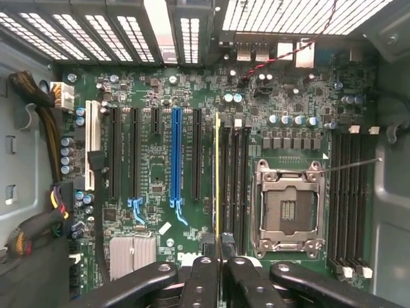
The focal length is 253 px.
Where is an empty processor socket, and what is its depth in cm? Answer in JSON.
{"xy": [288, 208], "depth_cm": 25.9}
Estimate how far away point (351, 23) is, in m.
0.202
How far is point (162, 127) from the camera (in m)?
0.255
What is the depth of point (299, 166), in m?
0.261
